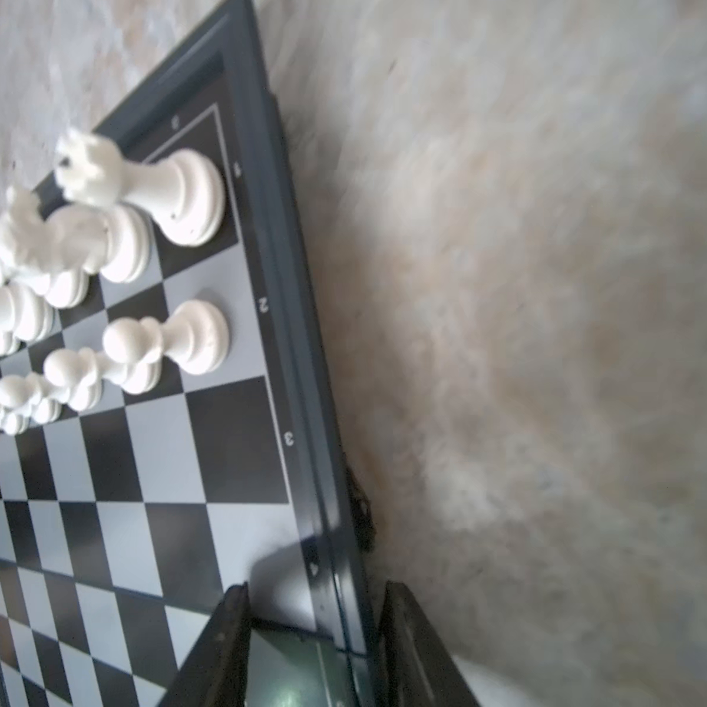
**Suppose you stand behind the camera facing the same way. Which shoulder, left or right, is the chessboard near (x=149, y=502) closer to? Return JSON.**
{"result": "left"}

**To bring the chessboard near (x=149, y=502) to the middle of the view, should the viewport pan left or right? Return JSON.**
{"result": "left"}

